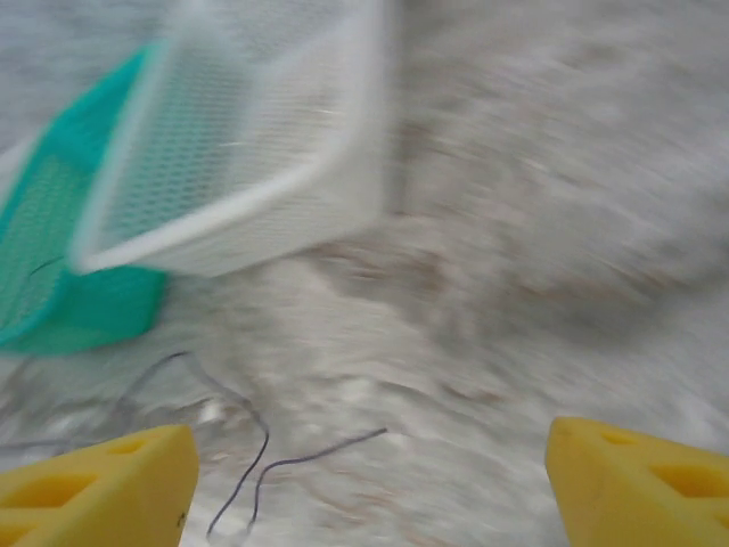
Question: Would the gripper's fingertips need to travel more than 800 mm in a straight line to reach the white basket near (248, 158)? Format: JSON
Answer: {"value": false}

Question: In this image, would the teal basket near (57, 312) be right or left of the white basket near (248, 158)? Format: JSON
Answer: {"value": "left"}

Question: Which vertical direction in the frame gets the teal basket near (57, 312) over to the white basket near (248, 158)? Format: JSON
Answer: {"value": "up"}

